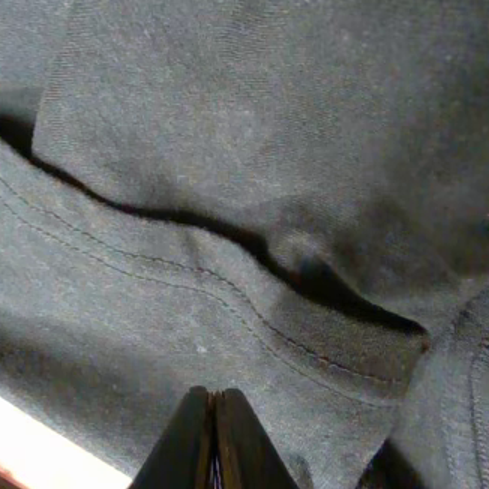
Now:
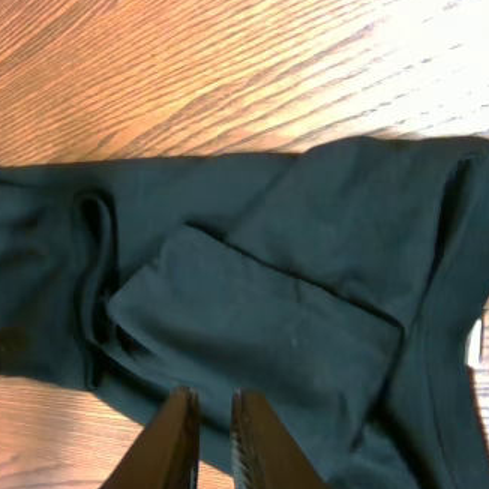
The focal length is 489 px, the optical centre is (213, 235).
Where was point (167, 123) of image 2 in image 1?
out of view
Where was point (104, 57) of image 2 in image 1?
out of view
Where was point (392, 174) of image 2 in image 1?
out of view
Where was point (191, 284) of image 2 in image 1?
out of view
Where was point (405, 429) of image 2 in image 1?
[421, 469]
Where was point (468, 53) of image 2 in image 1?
out of view
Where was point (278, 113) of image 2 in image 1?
out of view
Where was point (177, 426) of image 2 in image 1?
on the gripper
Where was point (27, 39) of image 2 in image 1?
out of view
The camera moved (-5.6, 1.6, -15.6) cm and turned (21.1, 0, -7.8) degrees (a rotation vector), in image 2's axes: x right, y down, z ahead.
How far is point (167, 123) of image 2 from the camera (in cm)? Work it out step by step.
In image 1: out of view, so can't triangulate
Estimated depth ~ 32.7 cm
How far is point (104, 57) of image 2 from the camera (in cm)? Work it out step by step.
In image 1: out of view, so can't triangulate
Estimated depth ~ 34.7 cm
